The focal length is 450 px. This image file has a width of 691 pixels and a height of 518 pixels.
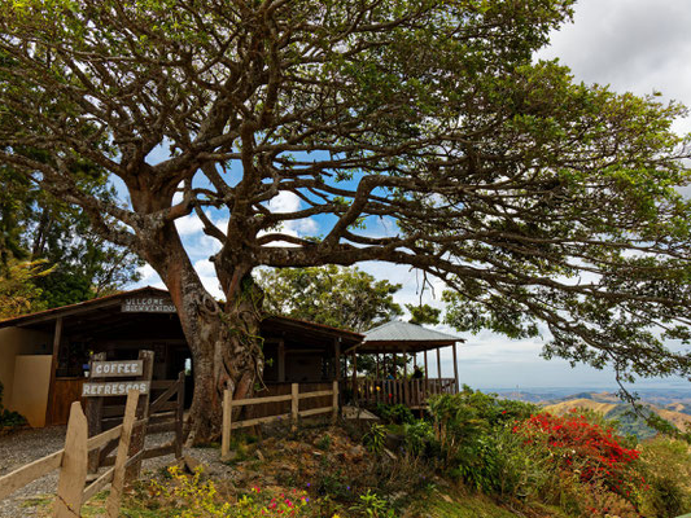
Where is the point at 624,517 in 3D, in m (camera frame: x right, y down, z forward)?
(5.99, 5.56, 9.79)

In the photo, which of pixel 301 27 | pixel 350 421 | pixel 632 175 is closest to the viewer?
pixel 632 175

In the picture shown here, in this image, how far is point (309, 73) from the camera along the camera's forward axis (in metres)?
11.2

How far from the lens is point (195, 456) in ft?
29.3

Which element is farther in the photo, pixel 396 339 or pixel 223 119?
pixel 396 339

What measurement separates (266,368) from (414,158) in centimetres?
1248

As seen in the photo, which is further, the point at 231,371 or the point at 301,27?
the point at 231,371

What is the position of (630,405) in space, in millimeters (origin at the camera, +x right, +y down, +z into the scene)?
(5741, 2962, 9177)

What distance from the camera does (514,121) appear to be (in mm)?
7517

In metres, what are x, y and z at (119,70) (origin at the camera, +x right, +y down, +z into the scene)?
(-5.13, -4.29, 10.24)

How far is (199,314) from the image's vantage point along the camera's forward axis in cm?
1099

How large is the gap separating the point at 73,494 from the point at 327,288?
26865 millimetres

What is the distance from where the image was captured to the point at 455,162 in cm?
966

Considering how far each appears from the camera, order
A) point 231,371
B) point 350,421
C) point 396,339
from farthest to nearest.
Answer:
1. point 396,339
2. point 350,421
3. point 231,371

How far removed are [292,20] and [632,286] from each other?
8119mm

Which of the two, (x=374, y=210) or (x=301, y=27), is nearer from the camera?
(x=301, y=27)

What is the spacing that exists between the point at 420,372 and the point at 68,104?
17010mm

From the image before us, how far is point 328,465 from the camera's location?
8.78 meters

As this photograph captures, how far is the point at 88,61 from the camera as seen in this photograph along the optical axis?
9.65 metres

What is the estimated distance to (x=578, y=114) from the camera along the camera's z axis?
784 cm

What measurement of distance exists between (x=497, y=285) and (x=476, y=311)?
183 cm

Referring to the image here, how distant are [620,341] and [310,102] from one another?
8.80m

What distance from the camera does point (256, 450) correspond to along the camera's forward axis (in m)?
9.44
